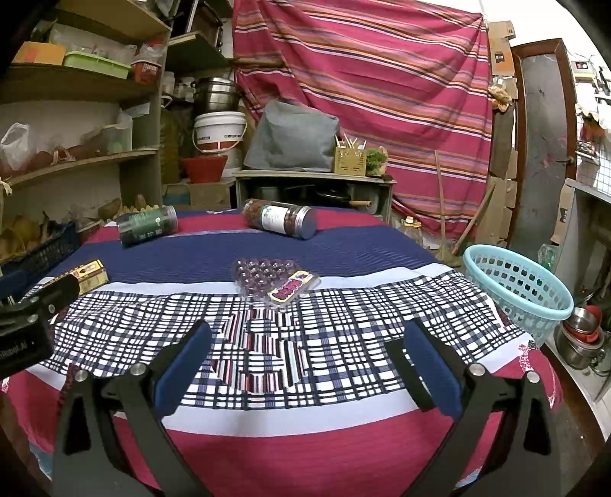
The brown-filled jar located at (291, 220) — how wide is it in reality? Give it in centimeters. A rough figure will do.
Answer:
6 cm or so.
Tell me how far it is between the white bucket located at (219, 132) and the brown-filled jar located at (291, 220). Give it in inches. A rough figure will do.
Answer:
Just about 39 in.
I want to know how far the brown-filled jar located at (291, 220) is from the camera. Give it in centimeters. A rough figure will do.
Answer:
The camera is 40 cm from the brown-filled jar located at (291, 220).
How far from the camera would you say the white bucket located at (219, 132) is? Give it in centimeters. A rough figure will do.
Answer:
Somewhere near 107 cm.
